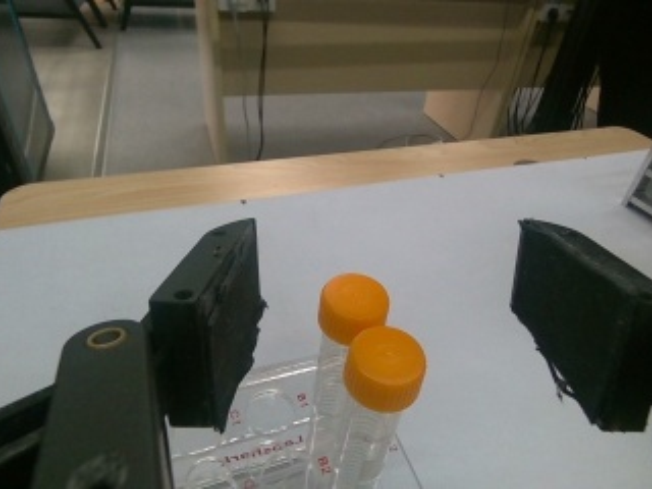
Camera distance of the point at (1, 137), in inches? I'd say 46.9 inches.
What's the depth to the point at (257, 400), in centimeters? Maybe 15.6 centimeters.
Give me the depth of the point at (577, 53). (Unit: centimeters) The camera is 132.3 centimeters from the point at (577, 53).
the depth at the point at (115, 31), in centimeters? I'd estimate 324.0 centimeters.
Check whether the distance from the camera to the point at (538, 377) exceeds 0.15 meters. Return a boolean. true
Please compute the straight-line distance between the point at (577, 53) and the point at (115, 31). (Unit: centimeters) Somewhere around 314.4 centimeters.
